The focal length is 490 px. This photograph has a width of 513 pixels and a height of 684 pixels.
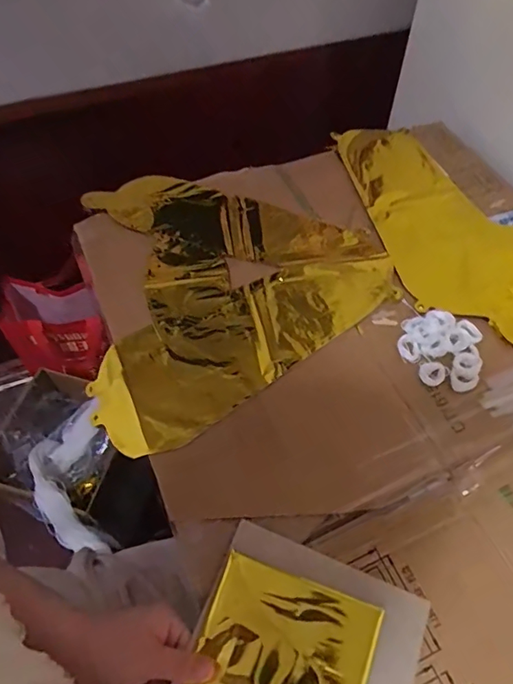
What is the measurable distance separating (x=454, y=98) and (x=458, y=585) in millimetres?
946

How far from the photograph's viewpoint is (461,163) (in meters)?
0.709

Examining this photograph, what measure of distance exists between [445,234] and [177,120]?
0.522 metres

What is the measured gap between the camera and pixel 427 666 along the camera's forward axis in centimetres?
36.8

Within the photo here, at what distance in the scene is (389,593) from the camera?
0.394m

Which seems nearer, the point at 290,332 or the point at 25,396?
the point at 290,332

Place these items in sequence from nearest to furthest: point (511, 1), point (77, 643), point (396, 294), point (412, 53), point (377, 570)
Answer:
point (77, 643), point (377, 570), point (396, 294), point (511, 1), point (412, 53)

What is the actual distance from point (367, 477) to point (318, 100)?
2.761 ft

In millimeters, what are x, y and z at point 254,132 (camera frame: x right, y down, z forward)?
(-4, -429, 996)

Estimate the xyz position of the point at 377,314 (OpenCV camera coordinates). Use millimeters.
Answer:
(137, -31, 549)

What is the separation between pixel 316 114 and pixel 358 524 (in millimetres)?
879

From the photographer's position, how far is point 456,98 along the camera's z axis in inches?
38.98

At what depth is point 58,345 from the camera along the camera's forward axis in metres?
1.131

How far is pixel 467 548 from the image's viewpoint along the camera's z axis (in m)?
0.412

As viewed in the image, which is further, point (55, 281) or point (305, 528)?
point (55, 281)

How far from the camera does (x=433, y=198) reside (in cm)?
68.1

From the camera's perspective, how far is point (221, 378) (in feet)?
1.657

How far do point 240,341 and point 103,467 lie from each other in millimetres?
601

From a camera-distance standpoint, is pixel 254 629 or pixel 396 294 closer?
pixel 254 629

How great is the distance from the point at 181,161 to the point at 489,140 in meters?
0.679

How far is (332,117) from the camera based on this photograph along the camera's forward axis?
1.053 meters

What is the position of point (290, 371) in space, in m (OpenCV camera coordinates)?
(0.036, 0.031, 0.508)

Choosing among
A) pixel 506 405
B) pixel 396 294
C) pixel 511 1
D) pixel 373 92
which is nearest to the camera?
pixel 506 405
